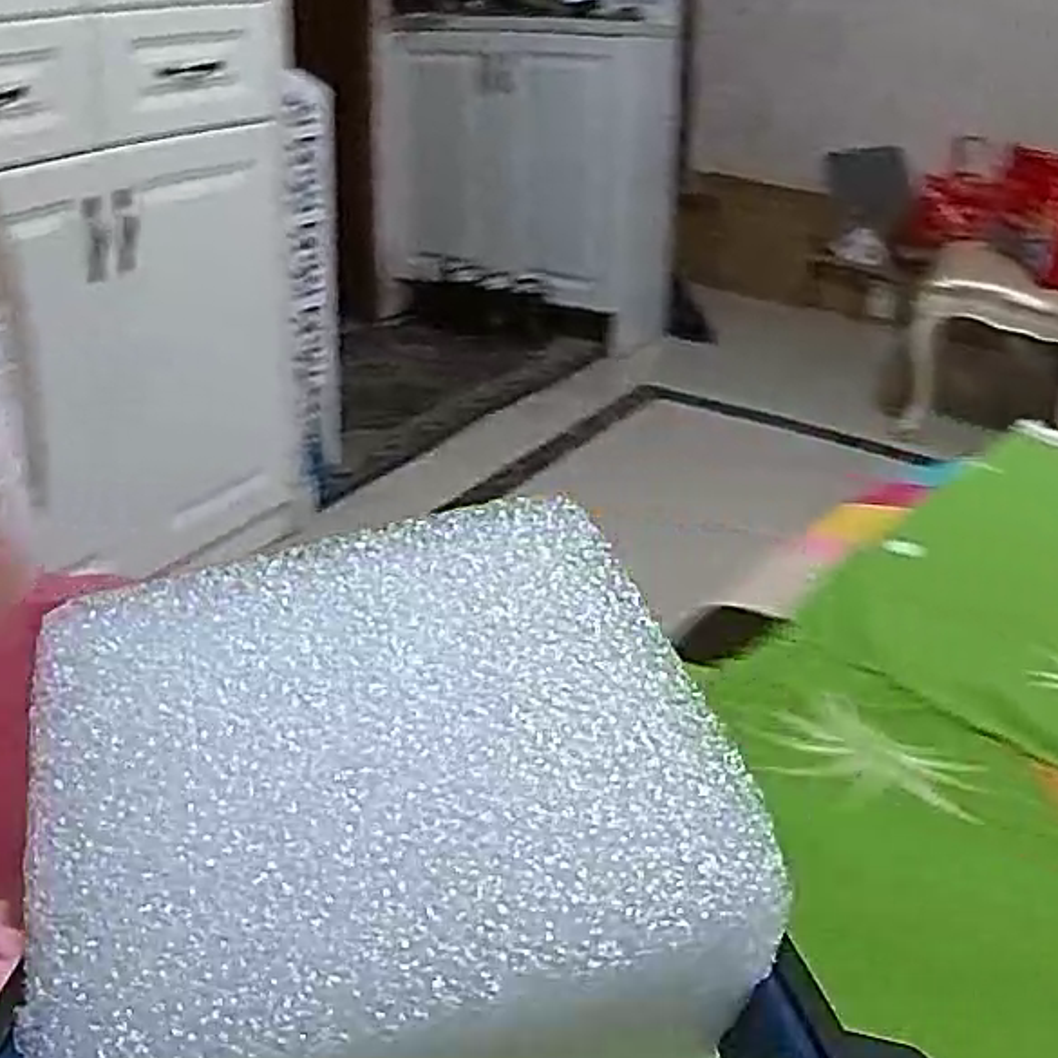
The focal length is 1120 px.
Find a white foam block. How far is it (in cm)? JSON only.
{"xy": [406, 865], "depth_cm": 9.6}
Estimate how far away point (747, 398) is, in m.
2.856
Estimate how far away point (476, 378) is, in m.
2.910
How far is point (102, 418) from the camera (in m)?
1.641
